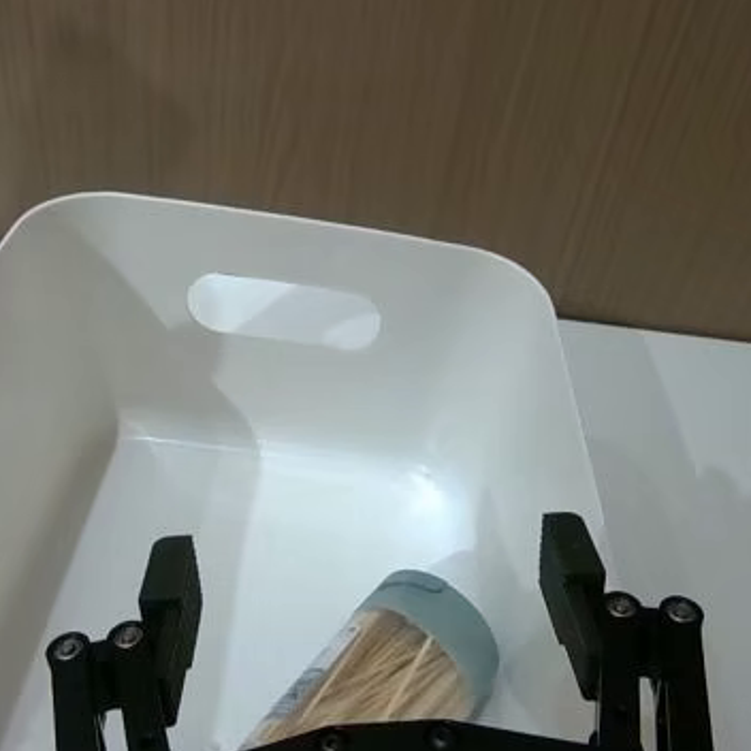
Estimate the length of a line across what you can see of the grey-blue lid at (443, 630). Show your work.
Actual size ≈ 4.8 cm
Opposite edges: (387, 579), (494, 677)
Size in the image = √((494 - 387)² + (677 - 579)²) = 145 px
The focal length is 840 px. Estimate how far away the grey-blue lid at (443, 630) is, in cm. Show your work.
Distance = focal length × actual size / size in the image = 840 × 4.8 / 145 = 27.8 cm
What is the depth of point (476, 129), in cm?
43.3
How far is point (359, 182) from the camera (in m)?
0.453
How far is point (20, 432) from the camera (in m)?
0.310
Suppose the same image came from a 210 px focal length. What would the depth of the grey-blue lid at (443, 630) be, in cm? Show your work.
Distance = focal length × actual size / size in the image = 210 × 4.8 / 145 = 7.0 cm
